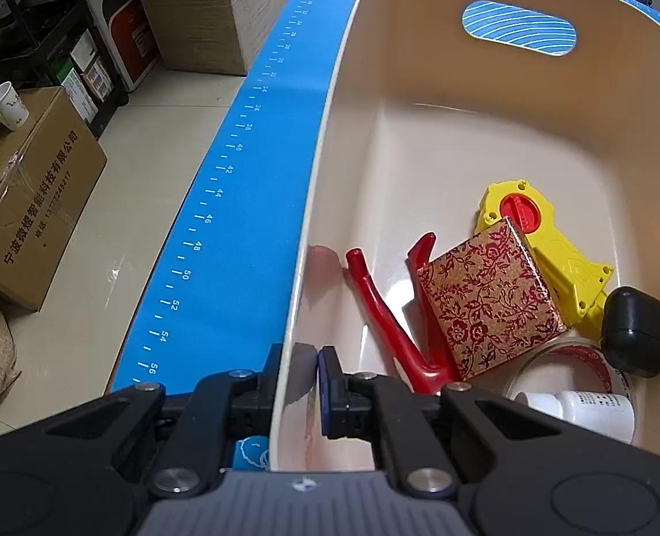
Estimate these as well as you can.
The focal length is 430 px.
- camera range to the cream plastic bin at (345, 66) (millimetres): 162
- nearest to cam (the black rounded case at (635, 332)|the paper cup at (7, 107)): black rounded case
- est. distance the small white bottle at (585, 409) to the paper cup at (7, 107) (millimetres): 882
